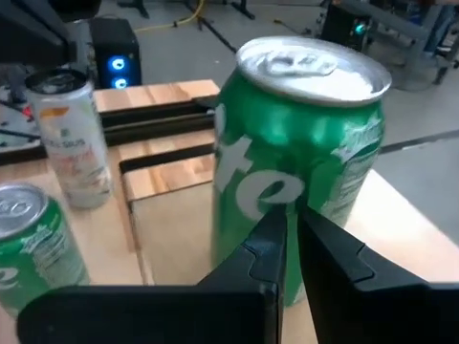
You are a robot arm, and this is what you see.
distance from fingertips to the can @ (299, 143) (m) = 0.029
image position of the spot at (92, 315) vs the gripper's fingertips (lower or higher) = lower
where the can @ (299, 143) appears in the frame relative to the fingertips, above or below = above
